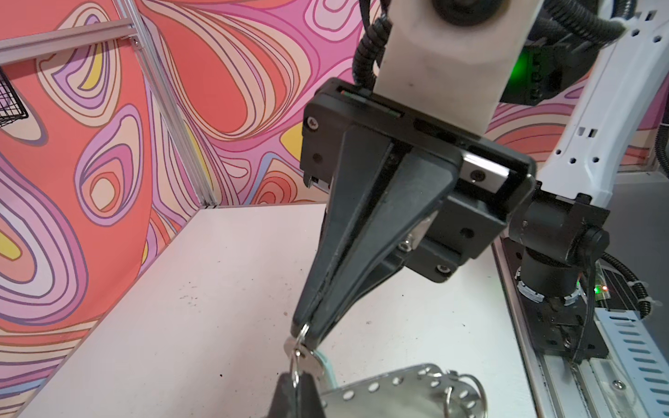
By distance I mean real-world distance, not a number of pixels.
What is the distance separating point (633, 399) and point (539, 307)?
0.370 feet

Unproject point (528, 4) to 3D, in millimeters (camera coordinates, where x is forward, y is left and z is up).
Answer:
(83, -46, 46)

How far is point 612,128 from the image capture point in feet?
1.178

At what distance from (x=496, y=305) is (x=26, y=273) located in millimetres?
762

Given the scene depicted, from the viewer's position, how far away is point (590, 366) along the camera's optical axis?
0.383 meters

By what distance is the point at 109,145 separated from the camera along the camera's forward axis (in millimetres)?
634

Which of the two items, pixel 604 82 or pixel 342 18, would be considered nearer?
pixel 604 82

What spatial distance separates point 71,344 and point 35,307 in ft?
0.332

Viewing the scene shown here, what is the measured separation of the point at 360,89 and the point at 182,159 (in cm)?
83.1

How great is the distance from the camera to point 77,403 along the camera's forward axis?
1.387 ft

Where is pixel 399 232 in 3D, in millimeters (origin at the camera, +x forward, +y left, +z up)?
(118, -23, -8)

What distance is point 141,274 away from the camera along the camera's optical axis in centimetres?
68.4

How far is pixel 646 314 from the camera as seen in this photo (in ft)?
1.394

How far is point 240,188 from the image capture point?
0.890m

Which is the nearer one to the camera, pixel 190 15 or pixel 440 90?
pixel 440 90

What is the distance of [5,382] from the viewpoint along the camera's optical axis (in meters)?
0.431

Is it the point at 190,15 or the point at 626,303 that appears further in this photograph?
the point at 190,15
